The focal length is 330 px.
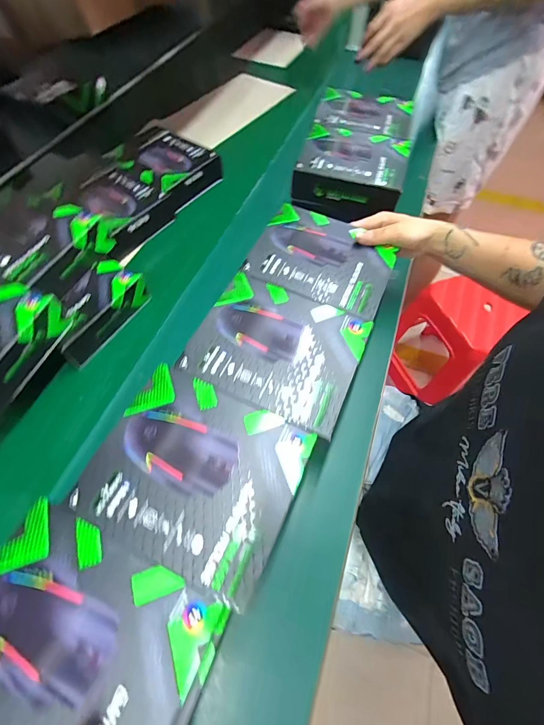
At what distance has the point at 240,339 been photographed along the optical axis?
374mm

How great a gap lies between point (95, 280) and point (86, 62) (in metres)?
1.218

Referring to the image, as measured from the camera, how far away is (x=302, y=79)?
3.359 feet

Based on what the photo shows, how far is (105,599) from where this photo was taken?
25.5cm

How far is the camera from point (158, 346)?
20.58 inches

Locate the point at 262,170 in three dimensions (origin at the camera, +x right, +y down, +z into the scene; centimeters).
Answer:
(-2.1, -43.7, 75.0)

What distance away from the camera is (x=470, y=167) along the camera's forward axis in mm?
827

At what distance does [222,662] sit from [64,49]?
5.644 ft

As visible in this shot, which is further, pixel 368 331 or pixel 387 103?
pixel 387 103

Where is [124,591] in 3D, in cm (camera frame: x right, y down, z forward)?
(-11.6, 17.9, 25.7)

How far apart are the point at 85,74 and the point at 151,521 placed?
1.617m

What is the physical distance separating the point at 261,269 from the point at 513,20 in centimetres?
70.4

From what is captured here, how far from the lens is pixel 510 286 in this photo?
43.9 cm

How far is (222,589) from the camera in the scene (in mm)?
260

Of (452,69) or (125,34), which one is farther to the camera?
(125,34)

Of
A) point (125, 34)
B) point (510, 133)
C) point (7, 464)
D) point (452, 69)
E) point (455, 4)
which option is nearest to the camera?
point (7, 464)

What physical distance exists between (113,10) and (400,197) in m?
1.151

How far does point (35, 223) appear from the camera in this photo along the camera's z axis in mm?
477

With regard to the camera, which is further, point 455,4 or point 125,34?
point 125,34

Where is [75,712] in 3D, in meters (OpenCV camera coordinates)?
(-0.133, 0.237, 0.222)

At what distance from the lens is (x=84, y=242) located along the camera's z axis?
0.475m

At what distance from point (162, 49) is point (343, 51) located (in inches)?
23.63

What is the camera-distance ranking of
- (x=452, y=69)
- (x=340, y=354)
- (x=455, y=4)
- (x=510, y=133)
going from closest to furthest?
(x=340, y=354)
(x=455, y=4)
(x=452, y=69)
(x=510, y=133)
